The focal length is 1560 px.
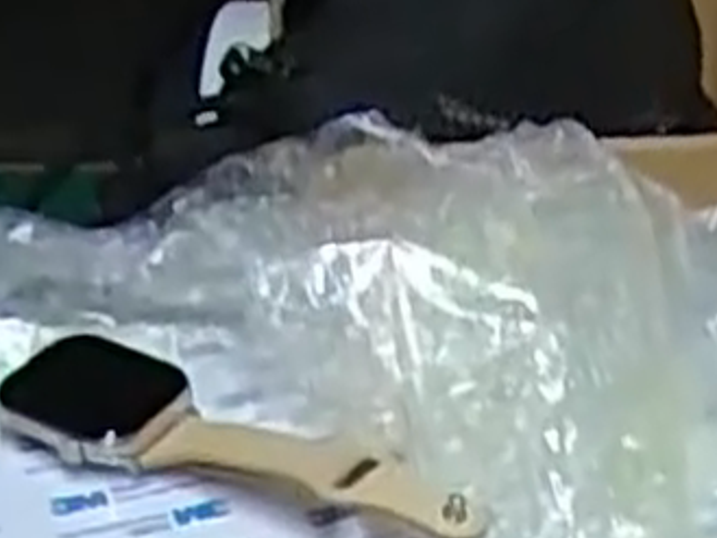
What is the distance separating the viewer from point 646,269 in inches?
14.79

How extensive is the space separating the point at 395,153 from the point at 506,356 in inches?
2.94

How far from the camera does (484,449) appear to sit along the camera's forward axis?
0.357 m

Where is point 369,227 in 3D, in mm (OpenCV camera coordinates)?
(3, -11, 408)

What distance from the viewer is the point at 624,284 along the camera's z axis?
37.6 centimetres

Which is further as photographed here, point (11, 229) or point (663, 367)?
point (11, 229)

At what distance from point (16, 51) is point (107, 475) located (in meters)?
0.468

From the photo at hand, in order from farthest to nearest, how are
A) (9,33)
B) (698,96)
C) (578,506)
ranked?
1. (9,33)
2. (698,96)
3. (578,506)

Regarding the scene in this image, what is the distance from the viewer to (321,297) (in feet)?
1.279

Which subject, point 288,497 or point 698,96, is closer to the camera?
point 288,497

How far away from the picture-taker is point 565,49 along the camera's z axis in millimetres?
518

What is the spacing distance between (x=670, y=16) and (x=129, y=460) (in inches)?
9.86

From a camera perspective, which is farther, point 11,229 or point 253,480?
point 11,229

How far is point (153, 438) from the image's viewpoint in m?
0.374

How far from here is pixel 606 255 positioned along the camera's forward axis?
379 mm

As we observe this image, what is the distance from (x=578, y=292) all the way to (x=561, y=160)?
0.194 feet

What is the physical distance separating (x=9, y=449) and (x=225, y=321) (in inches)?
2.64

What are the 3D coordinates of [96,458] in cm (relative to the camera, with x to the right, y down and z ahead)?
(-6.1, 4.5, 37.0)

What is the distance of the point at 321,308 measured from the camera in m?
0.391

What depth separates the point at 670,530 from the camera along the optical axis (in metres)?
0.342

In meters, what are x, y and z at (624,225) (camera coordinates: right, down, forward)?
(0.066, -0.011, 0.382)

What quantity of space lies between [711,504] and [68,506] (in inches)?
5.82

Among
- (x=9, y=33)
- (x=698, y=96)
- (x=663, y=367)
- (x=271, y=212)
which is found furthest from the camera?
(x=9, y=33)
